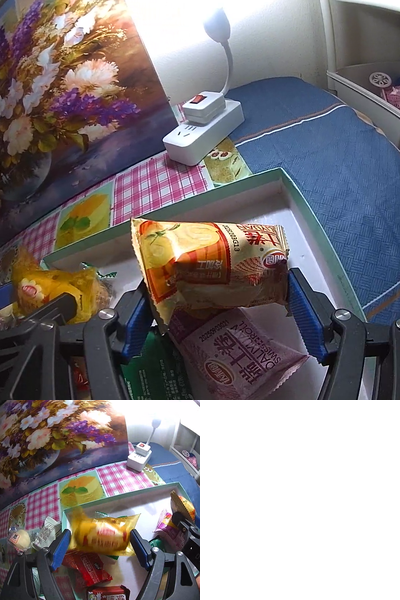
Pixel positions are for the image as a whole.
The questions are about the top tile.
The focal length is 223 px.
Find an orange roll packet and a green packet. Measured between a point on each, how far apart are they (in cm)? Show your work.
Orange roll packet: at (218, 264), depth ≈ 9.7 cm
Green packet: at (157, 383), depth ≈ 10.8 cm
Gap in the image plane ≈ 9.7 cm
Depth gap = 10.8 − 9.7 = 1.1 cm
Distance = √(gap in the image plane² + depth gap²) = √(9.7² + 1.1²) = 9.8 cm
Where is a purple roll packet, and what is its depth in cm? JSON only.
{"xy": [244, 358], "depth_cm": 10.1}
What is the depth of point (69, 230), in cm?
26.4
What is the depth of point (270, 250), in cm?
11.0
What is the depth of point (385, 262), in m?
0.14
